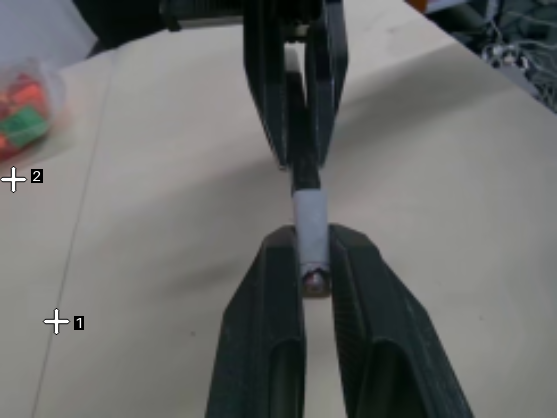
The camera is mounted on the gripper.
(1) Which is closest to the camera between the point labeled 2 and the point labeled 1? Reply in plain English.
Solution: That would be the point labeled 1.
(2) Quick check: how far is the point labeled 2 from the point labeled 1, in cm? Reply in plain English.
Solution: Close to 22.7 centimeters.
